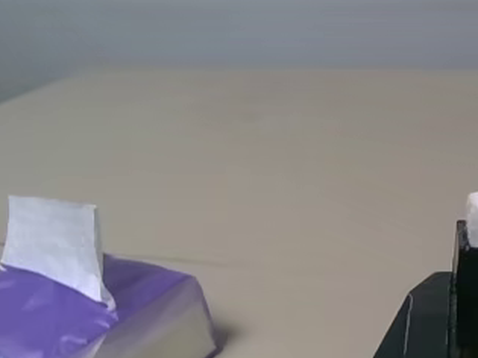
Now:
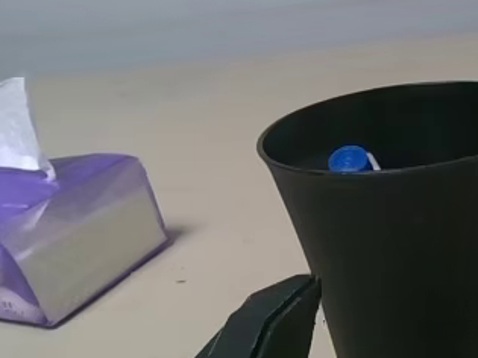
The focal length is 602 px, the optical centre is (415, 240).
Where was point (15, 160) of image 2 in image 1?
[82, 278]
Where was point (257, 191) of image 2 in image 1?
[311, 289]
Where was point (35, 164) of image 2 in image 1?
[98, 292]
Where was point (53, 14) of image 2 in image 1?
out of view
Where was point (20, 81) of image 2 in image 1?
[92, 208]
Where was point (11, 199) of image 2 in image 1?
[72, 329]
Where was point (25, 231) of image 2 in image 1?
out of view
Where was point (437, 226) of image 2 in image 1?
out of view
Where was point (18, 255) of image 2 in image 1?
out of view
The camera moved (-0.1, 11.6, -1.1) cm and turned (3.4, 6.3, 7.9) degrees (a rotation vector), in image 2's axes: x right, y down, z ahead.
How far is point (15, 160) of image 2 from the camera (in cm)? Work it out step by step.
In image 1: (82, 278)
Lens distortion: too large to triangulate
Depth by eye ≈ 32.3 cm
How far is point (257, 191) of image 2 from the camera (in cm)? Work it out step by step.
In image 1: (311, 289)
Lens distortion: small
With the camera's turn undone = (311, 289) rotated by (-3.4, -6.3, -7.9) degrees = (251, 346)
Shift in y = 346 - 191 = 155 px
Pixels from centre = 346 - 240 = 106 px
Depth = (focal length * move down - pixels from centre * move ahead) / shift = (602 * 11.6 - 106 * (-1.1)) / 155 = (6983.2 - (-116.6)) / 155 = 7099.8 / 155 = 45.8 cm
